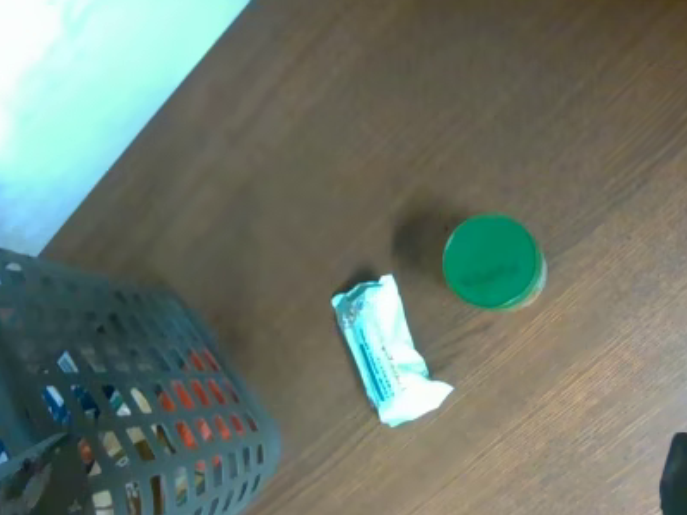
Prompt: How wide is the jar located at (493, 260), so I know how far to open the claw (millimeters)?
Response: 70

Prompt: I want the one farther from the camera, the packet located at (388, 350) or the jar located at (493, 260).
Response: packet

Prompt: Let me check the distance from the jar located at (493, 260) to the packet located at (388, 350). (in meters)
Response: 0.120

